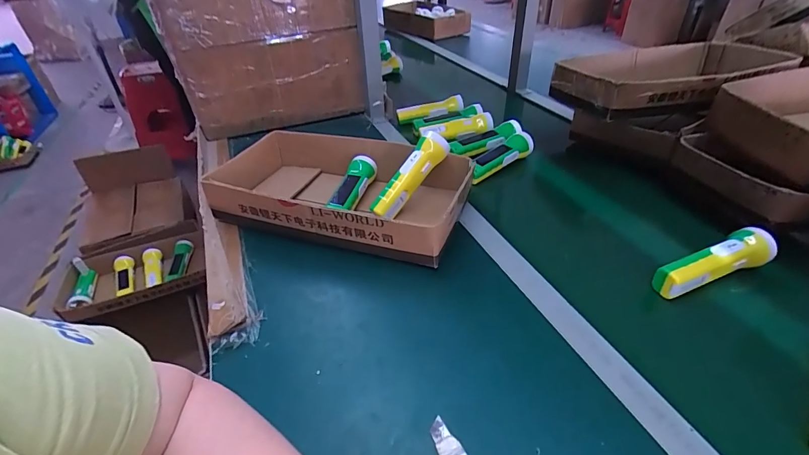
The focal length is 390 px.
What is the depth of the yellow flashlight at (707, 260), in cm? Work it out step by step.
Endpoints: (651, 284), (774, 238)
Actual span ≈ 17.5 cm
Apparent span = √((774 - 651)² + (284 - 238)²) = 131 px
Depth = focal length · actual span / apparent span = 390 · 17.5 / 131 = 52.1 cm
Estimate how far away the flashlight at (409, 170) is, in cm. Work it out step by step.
Endpoints: (441, 135), (380, 217)
Actual span ≈ 16.7 cm
Apparent span = √((441 - 380)² + (217 - 135)²) = 102 px
Depth = focal length · actual span / apparent span = 390 · 16.7 / 102 = 63.9 cm
